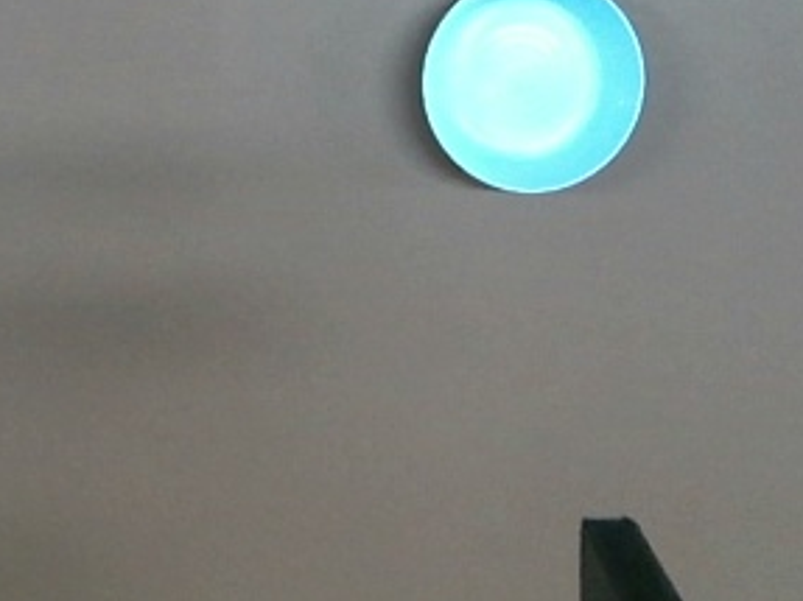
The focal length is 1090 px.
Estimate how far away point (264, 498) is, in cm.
65.6
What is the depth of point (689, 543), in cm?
66.2
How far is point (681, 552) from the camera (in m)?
0.66
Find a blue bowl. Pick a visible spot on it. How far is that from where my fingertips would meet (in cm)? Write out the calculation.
Where the fingertips would meet: pixel (263, 540), depth ≈ 16.4 cm
Blue bowl: pixel (535, 60), depth ≈ 62.3 cm
Ahead = object depth - fingertip depth = 62.3 - 16.4 = 45.9 cm
Right of the fingertips ≈ 12.6 cm
Down from the fingertips ≈ -11.0 cm
Straight-line distance = √(ahead² + right² + down²) = √(45.9² + 12.6² + (-11.0)²) = 48.9 cm
